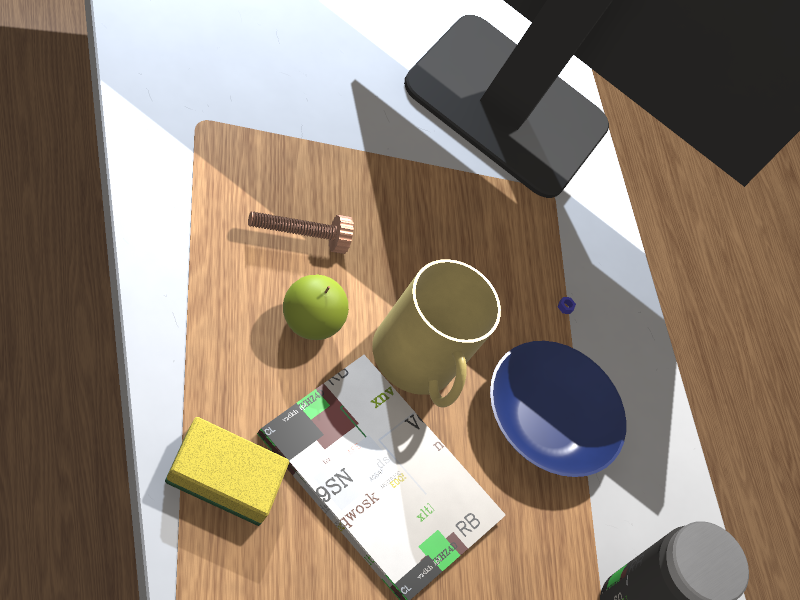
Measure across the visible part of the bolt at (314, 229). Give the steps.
Actual size ≈ 10.6 cm
Edge pixels: (248, 218), (352, 236)
Size in pixels = √((352 − 248)² + (236 − 218)²) = 106 px
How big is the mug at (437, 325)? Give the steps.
Actual size ≈ 13.8 cm
Edge pixels: (403, 389), (470, 266)
Size in pixels = √((470 − 403)² + (389 − 266)²) = 140 px
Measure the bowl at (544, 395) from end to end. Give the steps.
Actual size ≈ 15.0 cm
Edge pixels: (504, 355), (611, 462)
Size in pixels = √((611 − 504)² + (462 − 355)²) = 151 px
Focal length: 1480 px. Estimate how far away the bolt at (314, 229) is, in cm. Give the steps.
Depth = focal length × actual size / size in pixels = 1480 × 10.6 / 106 = 148.0 cm
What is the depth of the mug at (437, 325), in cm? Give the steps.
Depth = focal length × actual size / size in pixels = 1480 × 13.8 / 140 = 145.9 cm
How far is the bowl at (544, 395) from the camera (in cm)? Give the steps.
Depth = focal length × actual size / size in pixels = 1480 × 15.0 / 151 = 147.0 cm
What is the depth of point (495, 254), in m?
1.59
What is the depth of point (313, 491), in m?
1.35
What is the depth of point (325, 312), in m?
1.40
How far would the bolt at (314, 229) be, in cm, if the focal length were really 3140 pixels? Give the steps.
Depth = focal length × actual size / size in pixels = 3140 × 10.6 / 106 = 314.0 cm
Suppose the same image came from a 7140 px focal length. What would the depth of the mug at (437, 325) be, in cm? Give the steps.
Depth = focal length × actual size / size in pixels = 7140 × 13.8 / 140 = 703.8 cm
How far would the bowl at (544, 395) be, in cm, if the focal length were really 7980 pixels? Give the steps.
Depth = focal length × actual size / size in pixels = 7980 × 15.0 / 151 = 792.7 cm
